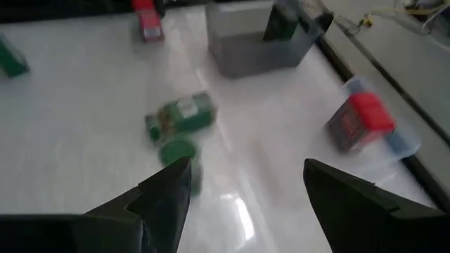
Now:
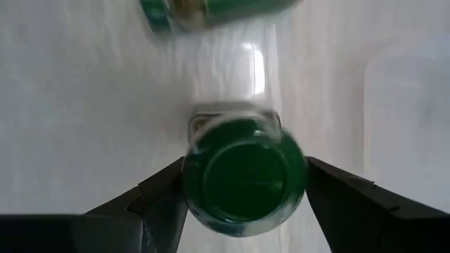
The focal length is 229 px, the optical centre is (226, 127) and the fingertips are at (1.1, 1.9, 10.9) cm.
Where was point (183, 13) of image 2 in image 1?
[164, 129]
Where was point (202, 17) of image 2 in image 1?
[172, 130]
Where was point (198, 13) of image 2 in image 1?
[171, 129]
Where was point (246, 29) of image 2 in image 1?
[193, 136]
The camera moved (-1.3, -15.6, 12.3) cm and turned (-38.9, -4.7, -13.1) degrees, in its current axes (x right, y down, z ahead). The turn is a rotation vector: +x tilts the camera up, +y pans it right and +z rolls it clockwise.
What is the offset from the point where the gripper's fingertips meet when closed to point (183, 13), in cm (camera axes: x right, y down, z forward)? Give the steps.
Match in image 1: (164, 129)
Lens distortion: small
Corrected for the turn = (164, 129) rotated by (38.9, 4.7, 13.1) degrees = (192, -69)
Parallax in y = -69 - 13 = -82 px
Pixels from centre = -69 - 127 = -196 px
Depth = (focal length * move down - pixels from centre * move ahead) / parallax = (229 * (-15.6) - (-196) * 12.3) / (-82) = (-3572.4 - (-2410.8)) / (-82) = -1161.6 / (-82) = 14.2 cm
Right of the camera = (x - centre x) * depth / focal length = (183 - 226) * 14.2 / 229 = -2.7 cm
Down from the camera = (y - centre y) * depth / focal length = (13 - 127) * 14.2 / 229 = -7.1 cm
From the fingertips = (right, down, depth) - fingertips = (-2.7, -7.1, 14.2) - (1.1, 1.9, 10.9) = (-3.8, -9.0, 3.3) cm
Between the fingers? no
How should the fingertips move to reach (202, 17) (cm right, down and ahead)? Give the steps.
Match in image 1: (172, 130)
Lens distortion: small
Corrected for the turn = (172, 130) rotated by (38.9, 4.7, 13.1) degrees = (202, -65)
Parallax in y = -65 - 17 = -82 px
Pixels from centre = -65 - 127 = -192 px
Depth = (focal length * move down - pixels from centre * move ahead) / parallax = (229 * (-15.6) - (-192) * 12.3) / (-82) = (-3572.4 - (-2361.6)) / (-82) = -1210.8 / (-82) = 14.8 cm
Right of the camera = (x - centre x) * depth / focal length = (202 - 226) * 14.8 / 229 = -1.6 cm
Down from the camera = (y - centre y) * depth / focal length = (17 - 127) * 14.8 / 229 = -7.1 cm
From the fingertips = (right, down, depth) - fingertips = (-1.6, -7.1, 14.8) - (1.1, 1.9, 10.9) = (-2.7, -9.0, 3.9) cm
Between the fingers? no
